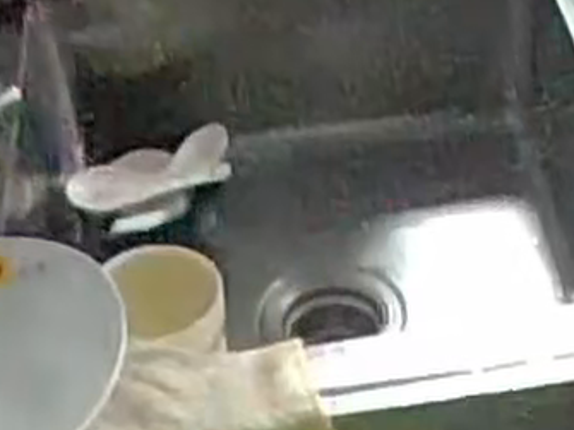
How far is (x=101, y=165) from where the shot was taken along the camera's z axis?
40.34 inches

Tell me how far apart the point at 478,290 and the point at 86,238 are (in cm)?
27.7

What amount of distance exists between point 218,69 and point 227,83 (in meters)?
0.01

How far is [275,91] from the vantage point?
3.532 feet

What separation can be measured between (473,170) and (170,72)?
0.28 metres

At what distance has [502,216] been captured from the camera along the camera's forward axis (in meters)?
1.00

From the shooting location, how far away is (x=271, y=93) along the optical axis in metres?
1.08

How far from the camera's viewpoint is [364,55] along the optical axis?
106.7cm

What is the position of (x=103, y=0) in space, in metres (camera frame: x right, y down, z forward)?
(-0.140, -0.165, 1.028)

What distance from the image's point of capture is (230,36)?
104.3cm

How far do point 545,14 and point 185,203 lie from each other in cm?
32.5

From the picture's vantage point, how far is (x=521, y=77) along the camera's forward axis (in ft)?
3.58

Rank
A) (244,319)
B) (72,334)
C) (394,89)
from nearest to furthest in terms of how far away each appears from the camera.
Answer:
(72,334), (244,319), (394,89)

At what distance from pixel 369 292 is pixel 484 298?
0.355ft

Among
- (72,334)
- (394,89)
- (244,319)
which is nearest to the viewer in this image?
(72,334)

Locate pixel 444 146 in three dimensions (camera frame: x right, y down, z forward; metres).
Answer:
(0.136, -0.059, 1.137)

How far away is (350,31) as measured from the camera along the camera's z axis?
1.05m

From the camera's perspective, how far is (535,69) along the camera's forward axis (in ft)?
3.63

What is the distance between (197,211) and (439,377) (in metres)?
0.33

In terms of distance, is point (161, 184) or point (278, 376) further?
point (161, 184)

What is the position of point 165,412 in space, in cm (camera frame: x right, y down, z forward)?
(-6.2, 10.2, 70.2)

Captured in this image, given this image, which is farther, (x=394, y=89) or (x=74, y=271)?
(x=394, y=89)

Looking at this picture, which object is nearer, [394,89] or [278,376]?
[278,376]
